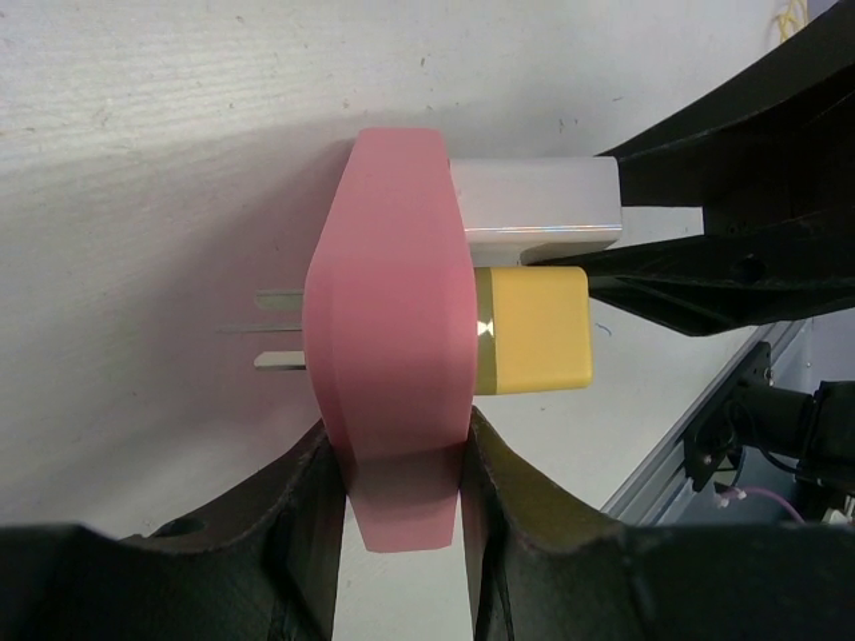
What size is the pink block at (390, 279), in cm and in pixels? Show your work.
Actual size: about 12.9 cm
Edge pixels: (390, 128), (390, 550)
Apparent size = 550 - 128 = 422 px
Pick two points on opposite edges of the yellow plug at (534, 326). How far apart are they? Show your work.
Actual size: about 3.8 cm
Edge pixels: (534, 267), (534, 390)
Apparent size = 390 - 267 = 123 px
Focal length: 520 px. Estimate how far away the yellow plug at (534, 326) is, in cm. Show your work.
Depth = focal length * actual size / apparent size = 520 * 3.8 / 123 = 16.1 cm
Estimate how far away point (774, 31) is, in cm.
48.5
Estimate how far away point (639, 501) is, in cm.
41.6
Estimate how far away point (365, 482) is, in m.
0.126
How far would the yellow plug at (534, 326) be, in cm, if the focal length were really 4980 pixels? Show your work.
Depth = focal length * actual size / apparent size = 4980 * 3.8 / 123 = 153.9 cm
